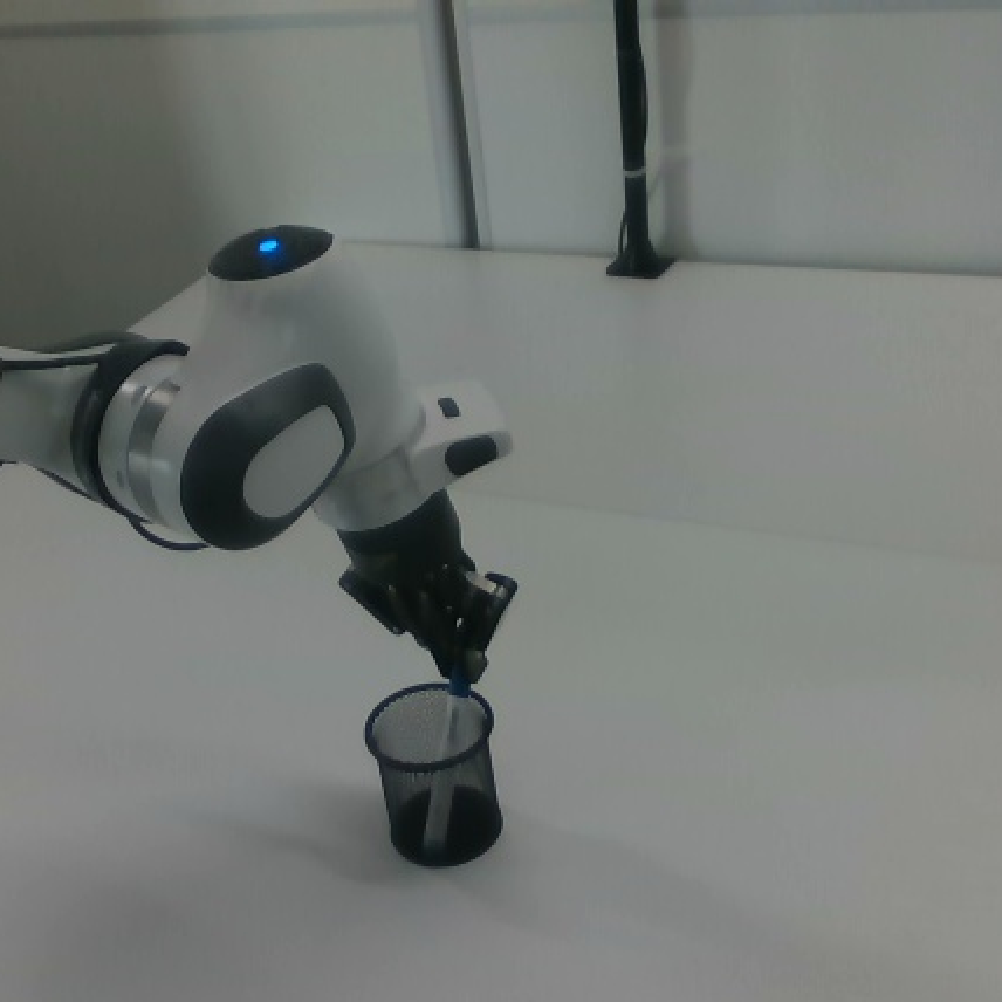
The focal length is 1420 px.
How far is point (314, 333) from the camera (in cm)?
76.0
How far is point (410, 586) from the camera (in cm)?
93.3
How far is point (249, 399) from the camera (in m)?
0.74
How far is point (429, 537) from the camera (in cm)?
87.8
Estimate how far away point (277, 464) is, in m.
0.75
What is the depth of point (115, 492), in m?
0.78
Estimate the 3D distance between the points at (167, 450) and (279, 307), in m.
0.10
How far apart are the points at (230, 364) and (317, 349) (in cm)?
5.0
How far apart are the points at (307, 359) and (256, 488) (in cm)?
7.7
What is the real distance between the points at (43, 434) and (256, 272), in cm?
15.3
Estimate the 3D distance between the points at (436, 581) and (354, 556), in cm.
5.9
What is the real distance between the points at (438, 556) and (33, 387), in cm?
26.6
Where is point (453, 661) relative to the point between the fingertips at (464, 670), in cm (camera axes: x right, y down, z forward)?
-0.8, -0.7, -0.2
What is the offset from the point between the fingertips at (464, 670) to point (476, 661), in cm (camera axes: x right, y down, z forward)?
0.7, -0.9, -3.0
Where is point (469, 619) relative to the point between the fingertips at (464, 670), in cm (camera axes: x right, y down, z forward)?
0.2, -3.8, -3.9
